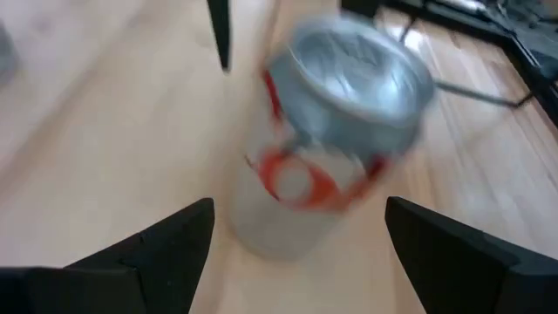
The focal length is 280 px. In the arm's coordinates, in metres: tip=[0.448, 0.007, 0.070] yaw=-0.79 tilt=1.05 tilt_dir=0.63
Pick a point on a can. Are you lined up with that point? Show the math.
Can: at (336, 131)
Going straight down, the gripper lands at: (260, 268)
Gap right in the image ≈ 0.002 m
Gap up in the image ≈ 0.013 m
Image right, in the arm's axes = (cos(yaw), sin(yaw)) = (cos(-0.79), sin(-0.79)) = (0.704, -0.710)
Image up, in the arm's axes = (-sin(yaw), cos(yaw)) = (0.710, 0.704)
Move = gap right × image right + gap up × image up = 0.002 × (0.704, -0.710) + 0.013 × (0.710, 0.704) = (0.011, 0.008) m
New position = tip + move = (0.448, 0.007) + (0.011, 0.008) = (0.459, 0.015) m
Distance to move = √(0.011² + 0.008²) = 0.014 m
Lined up (within 0.02 m)? 0.014 < 0.02, so yes
